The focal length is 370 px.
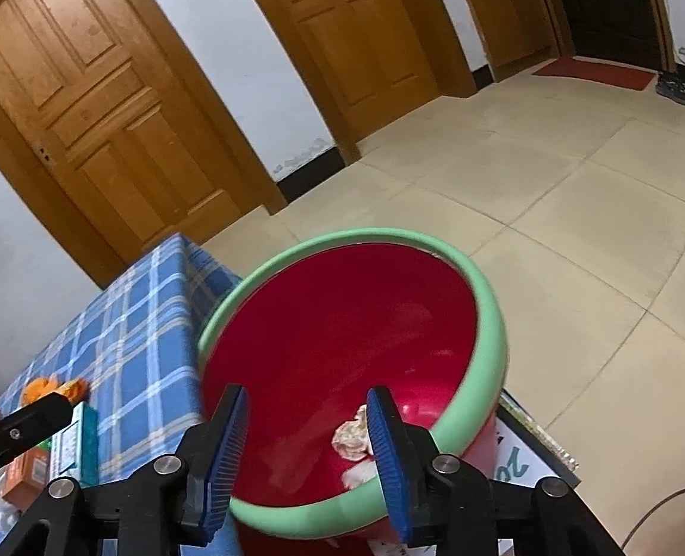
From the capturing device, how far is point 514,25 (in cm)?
176.1

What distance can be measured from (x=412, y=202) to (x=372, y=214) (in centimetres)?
15.9

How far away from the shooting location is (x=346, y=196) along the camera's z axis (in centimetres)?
154.7

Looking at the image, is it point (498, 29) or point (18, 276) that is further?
point (498, 29)

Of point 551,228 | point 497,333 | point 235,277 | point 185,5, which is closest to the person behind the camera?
point 497,333

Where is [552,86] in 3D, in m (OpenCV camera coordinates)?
(1.191, -1.075, 1.611)

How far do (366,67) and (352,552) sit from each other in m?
2.058

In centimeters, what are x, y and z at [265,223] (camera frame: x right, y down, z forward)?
(-35.7, -25.9, 169.2)

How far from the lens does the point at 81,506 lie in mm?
54

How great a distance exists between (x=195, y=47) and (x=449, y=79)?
1428 millimetres

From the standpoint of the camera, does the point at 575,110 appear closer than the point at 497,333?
No

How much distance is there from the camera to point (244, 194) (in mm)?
1817

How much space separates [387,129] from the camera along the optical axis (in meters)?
1.929

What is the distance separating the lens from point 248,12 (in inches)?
48.51

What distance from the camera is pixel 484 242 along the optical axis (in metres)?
1.013

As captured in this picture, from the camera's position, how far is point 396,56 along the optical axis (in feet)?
5.959

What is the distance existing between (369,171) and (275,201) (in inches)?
18.03

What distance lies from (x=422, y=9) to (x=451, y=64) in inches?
14.30

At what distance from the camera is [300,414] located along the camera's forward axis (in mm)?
382

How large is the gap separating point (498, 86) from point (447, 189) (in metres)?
1.149

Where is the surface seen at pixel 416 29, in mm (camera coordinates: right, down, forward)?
(460, -1455, 1773)

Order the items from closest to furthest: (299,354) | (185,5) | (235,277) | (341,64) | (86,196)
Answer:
(299,354), (235,277), (185,5), (86,196), (341,64)

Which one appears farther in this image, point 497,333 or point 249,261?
point 249,261
